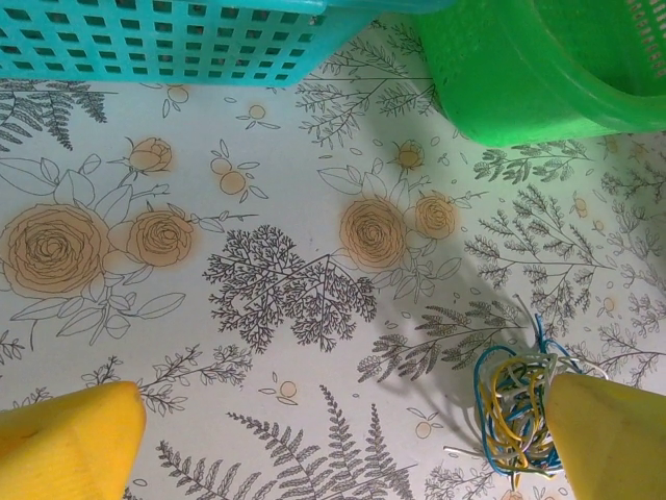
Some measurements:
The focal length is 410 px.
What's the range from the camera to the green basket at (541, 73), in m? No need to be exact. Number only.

0.16

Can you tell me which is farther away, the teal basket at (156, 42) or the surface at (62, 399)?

teal basket at (156, 42)

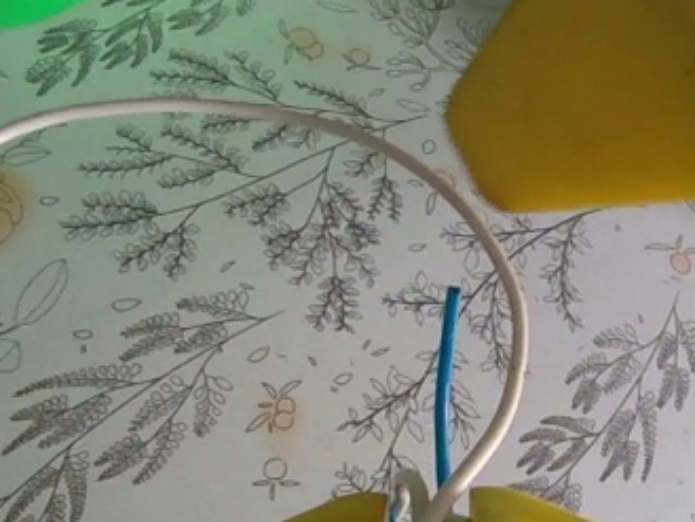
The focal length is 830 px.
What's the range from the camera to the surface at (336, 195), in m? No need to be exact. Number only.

0.25

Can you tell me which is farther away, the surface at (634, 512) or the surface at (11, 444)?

surface at (634, 512)

